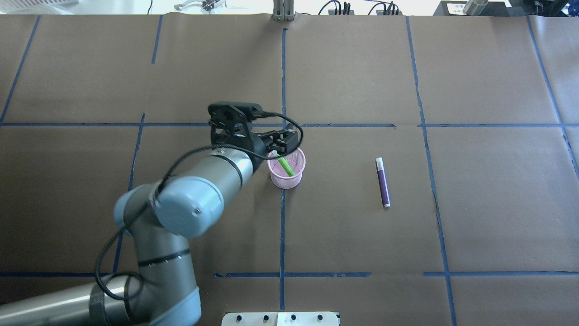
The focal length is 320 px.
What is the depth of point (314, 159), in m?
0.86
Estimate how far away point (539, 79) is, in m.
0.96
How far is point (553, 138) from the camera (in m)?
0.89
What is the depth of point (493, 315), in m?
0.73
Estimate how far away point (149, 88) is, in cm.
93.5
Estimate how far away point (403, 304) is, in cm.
73.6
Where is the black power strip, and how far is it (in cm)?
(337, 10), 113.1 cm
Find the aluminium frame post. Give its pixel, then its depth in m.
(283, 10), 0.993 m
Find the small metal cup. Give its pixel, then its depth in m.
(474, 7), 1.078 m
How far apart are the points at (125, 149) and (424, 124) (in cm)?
83.8
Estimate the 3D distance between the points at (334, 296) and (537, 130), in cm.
74.0
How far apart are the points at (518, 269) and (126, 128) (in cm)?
108.1
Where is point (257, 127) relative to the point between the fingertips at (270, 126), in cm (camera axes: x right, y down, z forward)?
-5.2, -2.3, 22.2
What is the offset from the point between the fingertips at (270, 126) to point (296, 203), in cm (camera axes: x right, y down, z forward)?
6.0, 18.5, 14.8
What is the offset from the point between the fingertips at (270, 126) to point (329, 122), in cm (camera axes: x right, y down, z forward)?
15.3, -3.8, 23.0
